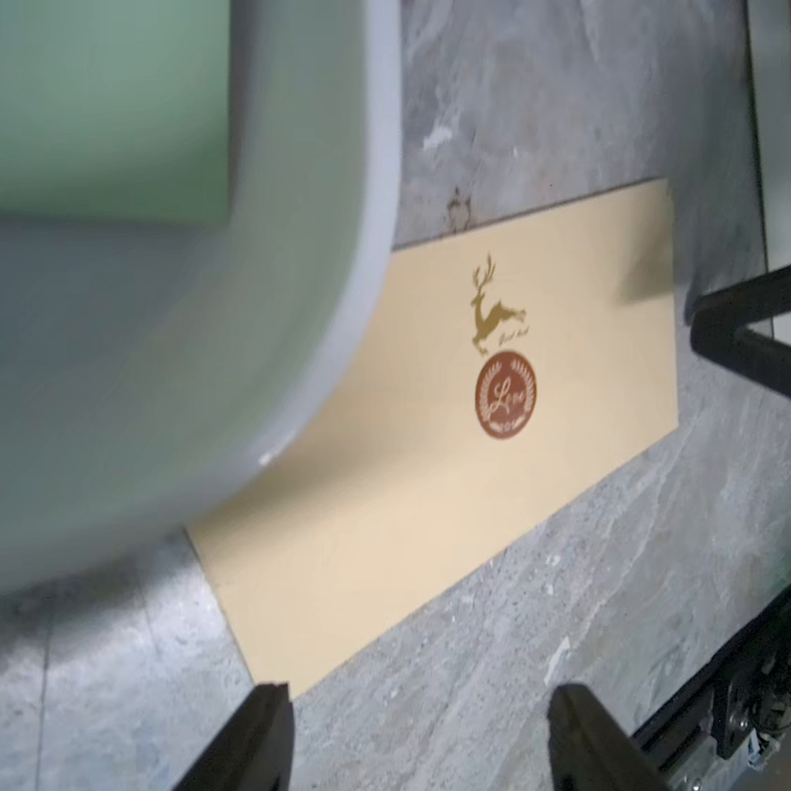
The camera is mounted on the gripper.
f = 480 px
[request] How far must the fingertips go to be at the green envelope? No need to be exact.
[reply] It measures 13 cm.
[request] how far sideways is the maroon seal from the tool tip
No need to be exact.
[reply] About 3 cm to the right, I think.
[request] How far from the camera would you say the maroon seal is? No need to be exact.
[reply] It's roughly 17 cm from the lens.
